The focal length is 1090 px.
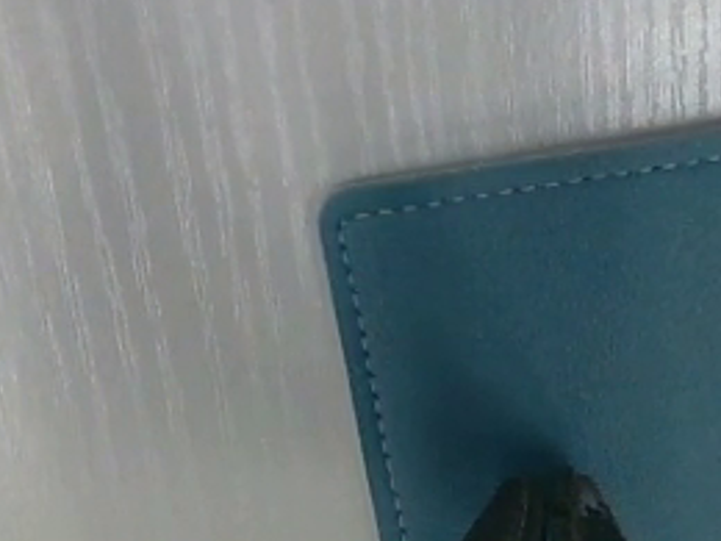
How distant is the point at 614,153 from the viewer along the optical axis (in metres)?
0.14

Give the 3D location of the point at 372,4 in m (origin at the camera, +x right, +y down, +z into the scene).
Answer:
(0.002, -0.032, 0.134)

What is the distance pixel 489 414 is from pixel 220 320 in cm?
3.7

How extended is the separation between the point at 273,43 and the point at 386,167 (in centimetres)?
2.0

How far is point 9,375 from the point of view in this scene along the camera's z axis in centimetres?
14.3

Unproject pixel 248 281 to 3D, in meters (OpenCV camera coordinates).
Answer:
(-0.014, 0.002, 0.142)

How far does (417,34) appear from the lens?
0.14 metres

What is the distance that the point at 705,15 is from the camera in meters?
0.14

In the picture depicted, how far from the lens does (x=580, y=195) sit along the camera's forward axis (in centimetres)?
13.9

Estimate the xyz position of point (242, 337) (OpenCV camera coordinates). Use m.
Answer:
(-0.015, 0.009, 0.143)

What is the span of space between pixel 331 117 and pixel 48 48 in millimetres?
33

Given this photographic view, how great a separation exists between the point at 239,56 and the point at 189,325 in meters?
0.03

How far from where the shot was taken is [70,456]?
0.15 m

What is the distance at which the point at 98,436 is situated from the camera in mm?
145

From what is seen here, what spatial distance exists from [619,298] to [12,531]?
0.09 m

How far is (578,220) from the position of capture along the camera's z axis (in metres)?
0.14

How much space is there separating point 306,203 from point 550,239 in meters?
0.03

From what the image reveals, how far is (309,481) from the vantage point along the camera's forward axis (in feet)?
0.49
